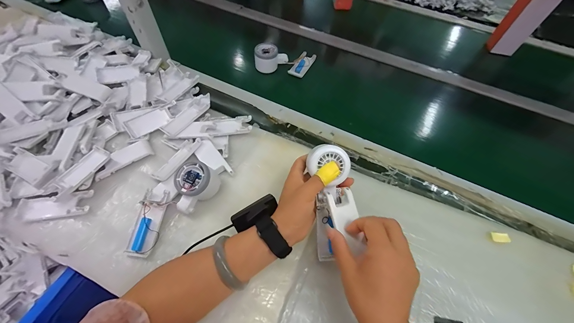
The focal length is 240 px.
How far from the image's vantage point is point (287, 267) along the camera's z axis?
0.368 metres

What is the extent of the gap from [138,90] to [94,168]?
20.1 centimetres

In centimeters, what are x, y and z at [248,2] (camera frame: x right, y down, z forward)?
(-15.9, -65.2, 99.6)

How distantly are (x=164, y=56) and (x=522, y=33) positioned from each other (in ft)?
3.179

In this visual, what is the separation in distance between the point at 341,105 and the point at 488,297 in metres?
1.194

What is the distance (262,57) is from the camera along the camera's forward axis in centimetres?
60.3

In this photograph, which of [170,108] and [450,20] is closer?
[170,108]

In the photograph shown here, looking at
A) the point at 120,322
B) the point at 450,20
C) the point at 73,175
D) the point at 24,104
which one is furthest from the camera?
the point at 450,20

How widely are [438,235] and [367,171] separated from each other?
0.525ft

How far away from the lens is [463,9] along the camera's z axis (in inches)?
34.01

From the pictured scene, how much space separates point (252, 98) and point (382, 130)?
0.931 metres

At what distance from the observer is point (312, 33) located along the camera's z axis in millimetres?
789

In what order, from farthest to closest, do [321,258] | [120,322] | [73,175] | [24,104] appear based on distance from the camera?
[24,104] → [73,175] → [321,258] → [120,322]

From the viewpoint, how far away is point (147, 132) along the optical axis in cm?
48.4

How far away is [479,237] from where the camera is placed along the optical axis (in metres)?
0.404

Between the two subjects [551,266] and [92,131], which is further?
[92,131]

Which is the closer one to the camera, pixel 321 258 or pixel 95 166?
pixel 321 258

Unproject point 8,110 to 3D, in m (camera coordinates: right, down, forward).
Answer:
(-0.530, -0.097, 0.463)

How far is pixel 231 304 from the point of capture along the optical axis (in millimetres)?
341

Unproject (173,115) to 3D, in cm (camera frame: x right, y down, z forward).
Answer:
(-23.4, -9.6, 50.3)

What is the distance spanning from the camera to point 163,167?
450 millimetres

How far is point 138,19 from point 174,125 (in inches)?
10.22

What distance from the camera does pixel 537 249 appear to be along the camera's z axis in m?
0.394
